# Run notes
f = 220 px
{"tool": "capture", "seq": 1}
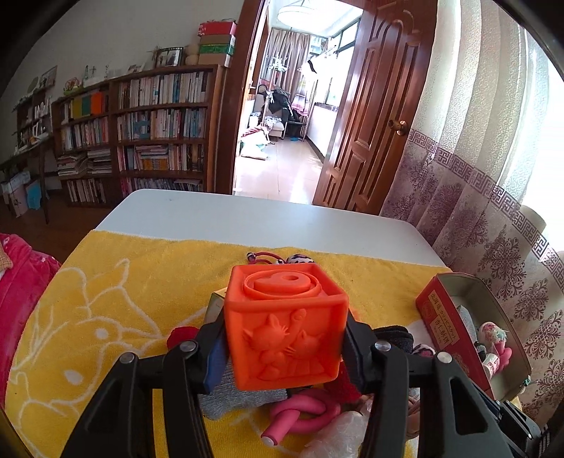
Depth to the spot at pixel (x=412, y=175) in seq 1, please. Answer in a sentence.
The spot at pixel (x=412, y=175) in seq 1 is at a depth of 64.7 cm.

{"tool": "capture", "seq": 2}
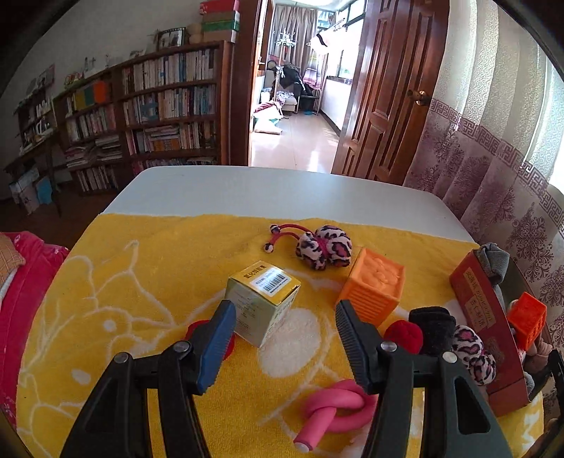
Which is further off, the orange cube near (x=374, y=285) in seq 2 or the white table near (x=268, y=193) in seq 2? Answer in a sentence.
Checking the orange cube near (x=374, y=285) in seq 2 against the white table near (x=268, y=193) in seq 2, the farther from the camera turns out to be the white table.

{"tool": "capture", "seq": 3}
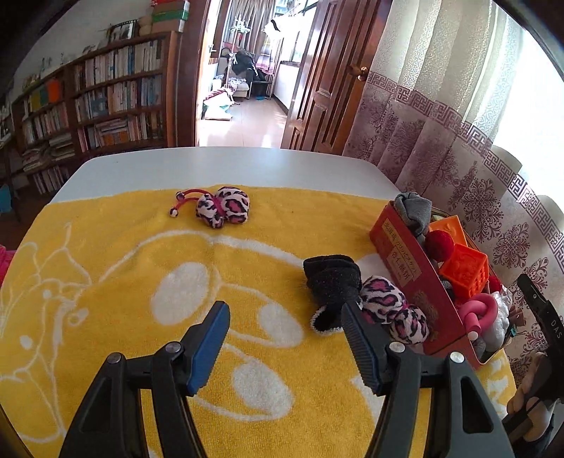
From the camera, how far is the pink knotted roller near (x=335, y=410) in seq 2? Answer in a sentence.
The pink knotted roller near (x=335, y=410) in seq 2 has a depth from the camera of 13.0 cm.

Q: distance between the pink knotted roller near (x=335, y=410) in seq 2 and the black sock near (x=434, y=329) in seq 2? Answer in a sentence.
The black sock near (x=434, y=329) in seq 2 lies at a distance from the pink knotted roller near (x=335, y=410) in seq 2 of about 12.0 cm.

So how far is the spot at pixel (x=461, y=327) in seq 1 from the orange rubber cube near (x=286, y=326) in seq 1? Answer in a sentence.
As the crow flies, the spot at pixel (x=461, y=327) in seq 1 to the orange rubber cube near (x=286, y=326) in seq 1 is 26.5 cm.

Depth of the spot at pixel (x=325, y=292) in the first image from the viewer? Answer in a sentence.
The spot at pixel (x=325, y=292) in the first image is at a depth of 9.6 cm.

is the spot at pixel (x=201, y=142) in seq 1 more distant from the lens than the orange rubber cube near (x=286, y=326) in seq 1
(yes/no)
yes

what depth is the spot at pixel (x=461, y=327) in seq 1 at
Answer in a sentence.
Along the camera's viewing axis, the spot at pixel (x=461, y=327) in seq 1 is 19.9 cm out.

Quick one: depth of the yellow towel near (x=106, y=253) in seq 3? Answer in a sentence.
Along the camera's viewing axis, the yellow towel near (x=106, y=253) in seq 3 is 19.4 cm out.

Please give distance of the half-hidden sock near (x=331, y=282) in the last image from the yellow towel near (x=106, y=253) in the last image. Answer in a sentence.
Measured point to point, the half-hidden sock near (x=331, y=282) in the last image and the yellow towel near (x=106, y=253) in the last image are 25.7 cm apart.

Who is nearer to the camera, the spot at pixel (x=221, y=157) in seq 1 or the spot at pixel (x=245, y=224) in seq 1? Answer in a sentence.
Measured from the camera, the closer of the spot at pixel (x=221, y=157) in seq 1 and the spot at pixel (x=245, y=224) in seq 1 is the spot at pixel (x=245, y=224) in seq 1.

